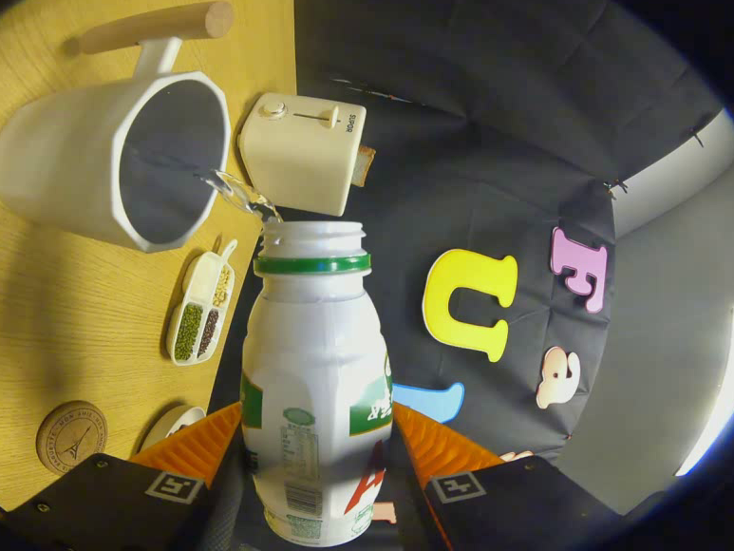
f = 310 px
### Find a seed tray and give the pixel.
(x=200, y=307)

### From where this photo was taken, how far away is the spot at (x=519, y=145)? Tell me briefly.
The depth is 874mm.

